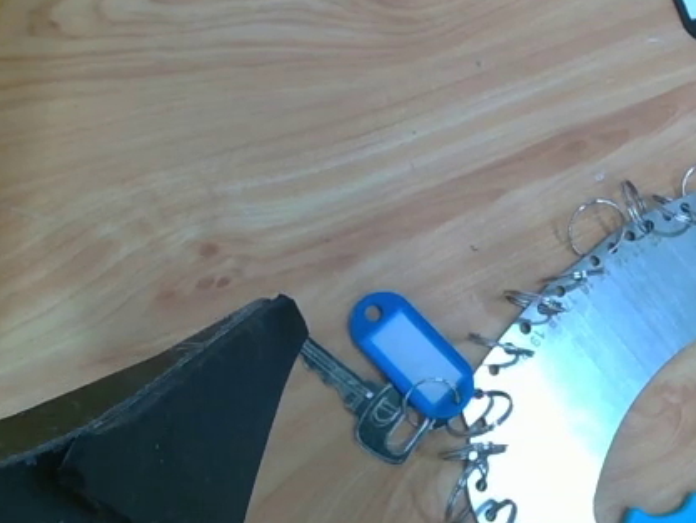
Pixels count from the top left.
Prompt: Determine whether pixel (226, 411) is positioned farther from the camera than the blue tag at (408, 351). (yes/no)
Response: no

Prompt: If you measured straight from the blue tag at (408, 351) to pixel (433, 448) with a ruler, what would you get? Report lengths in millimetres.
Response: Looks like 32 millimetres.

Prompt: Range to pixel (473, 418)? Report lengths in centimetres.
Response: Depth: 23.6 centimetres.

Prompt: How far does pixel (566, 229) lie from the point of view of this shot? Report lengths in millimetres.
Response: Depth: 261 millimetres.

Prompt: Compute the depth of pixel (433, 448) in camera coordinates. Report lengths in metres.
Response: 0.235 metres or so.

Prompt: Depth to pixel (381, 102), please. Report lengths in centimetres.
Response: It's roughly 26.6 centimetres from the lens.

